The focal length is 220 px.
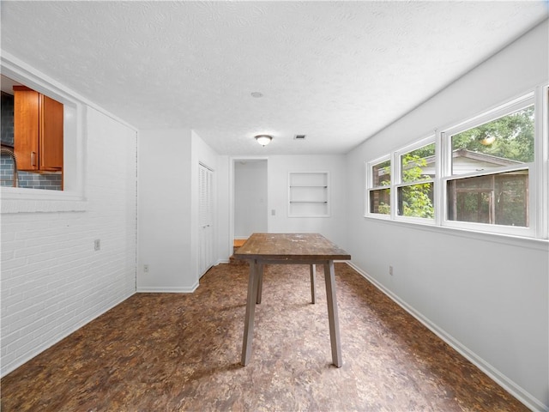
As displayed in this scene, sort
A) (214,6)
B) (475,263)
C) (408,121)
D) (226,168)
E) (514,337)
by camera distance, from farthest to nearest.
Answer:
(226,168) > (408,121) > (475,263) > (514,337) > (214,6)

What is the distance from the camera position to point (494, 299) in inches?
61.8

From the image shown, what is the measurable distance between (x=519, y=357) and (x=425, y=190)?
5.18ft

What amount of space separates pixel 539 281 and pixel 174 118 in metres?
3.57

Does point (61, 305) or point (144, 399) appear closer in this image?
point (144, 399)

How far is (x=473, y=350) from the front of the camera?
1.72 m

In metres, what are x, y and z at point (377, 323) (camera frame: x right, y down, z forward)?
(1.08, 1.22, 2.28)

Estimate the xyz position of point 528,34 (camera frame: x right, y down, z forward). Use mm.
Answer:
(1595, -1073, 1369)

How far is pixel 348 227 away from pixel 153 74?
13.7 feet

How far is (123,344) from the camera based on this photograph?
1949 mm

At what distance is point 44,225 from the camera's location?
1.90 meters

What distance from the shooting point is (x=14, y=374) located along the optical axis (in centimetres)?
160

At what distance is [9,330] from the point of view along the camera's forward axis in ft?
5.41

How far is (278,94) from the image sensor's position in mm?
2166

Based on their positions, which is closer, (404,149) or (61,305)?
(61,305)

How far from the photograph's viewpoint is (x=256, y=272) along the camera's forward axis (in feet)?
5.91

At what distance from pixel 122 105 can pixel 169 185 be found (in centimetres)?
111

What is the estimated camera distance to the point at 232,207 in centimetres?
478

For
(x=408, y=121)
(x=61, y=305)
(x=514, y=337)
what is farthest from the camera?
(x=408, y=121)

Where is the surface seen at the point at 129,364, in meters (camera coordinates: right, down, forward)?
(-1.14, 1.24, 1.71)

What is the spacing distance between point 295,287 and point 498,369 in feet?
7.10

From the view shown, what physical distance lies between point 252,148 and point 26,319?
142 inches

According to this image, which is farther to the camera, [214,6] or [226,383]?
[226,383]
